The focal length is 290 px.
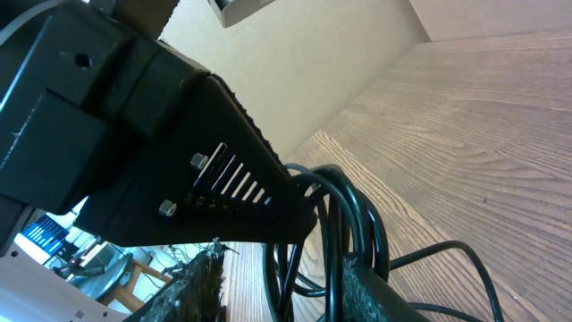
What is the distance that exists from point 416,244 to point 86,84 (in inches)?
15.10

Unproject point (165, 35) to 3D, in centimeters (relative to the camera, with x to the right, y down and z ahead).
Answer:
(-30.8, -32.3, 75.4)

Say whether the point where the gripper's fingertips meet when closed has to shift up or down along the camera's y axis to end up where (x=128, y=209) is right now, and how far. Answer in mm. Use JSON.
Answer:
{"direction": "up", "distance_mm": 18}

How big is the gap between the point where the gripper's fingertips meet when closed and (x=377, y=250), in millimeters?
31

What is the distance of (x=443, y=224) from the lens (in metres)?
0.354

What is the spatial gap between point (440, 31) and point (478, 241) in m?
0.616

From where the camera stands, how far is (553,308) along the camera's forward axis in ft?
0.763

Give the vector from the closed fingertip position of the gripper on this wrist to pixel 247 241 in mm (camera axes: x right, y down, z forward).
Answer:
(-15, -1, 27)

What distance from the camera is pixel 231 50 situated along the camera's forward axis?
2.595 feet

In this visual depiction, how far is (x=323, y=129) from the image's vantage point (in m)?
0.859

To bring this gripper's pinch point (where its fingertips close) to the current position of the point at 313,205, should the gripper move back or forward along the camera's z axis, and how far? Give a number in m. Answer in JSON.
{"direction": "forward", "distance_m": 0.032}

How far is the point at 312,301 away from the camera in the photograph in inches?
16.07

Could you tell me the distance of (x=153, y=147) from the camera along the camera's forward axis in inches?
3.54

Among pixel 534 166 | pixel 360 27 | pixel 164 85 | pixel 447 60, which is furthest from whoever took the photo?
pixel 360 27

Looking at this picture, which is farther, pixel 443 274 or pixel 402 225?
pixel 402 225

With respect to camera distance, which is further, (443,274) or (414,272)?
(414,272)

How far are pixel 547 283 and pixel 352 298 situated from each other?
0.272 m

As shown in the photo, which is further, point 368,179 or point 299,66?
point 299,66

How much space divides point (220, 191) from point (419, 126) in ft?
1.684

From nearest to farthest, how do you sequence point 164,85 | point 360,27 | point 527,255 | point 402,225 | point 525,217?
1. point 164,85
2. point 527,255
3. point 525,217
4. point 402,225
5. point 360,27

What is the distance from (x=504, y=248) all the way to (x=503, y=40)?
0.461 m

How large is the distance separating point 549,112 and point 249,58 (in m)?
0.653

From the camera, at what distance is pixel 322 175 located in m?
0.119

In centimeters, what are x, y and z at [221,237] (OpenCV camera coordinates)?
(-2.5, 3.1, 11.6)

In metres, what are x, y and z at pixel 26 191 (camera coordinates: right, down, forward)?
(-0.057, 0.007, 0.064)

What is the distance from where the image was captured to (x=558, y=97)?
14.74 inches

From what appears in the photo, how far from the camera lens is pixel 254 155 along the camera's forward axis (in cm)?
10.6
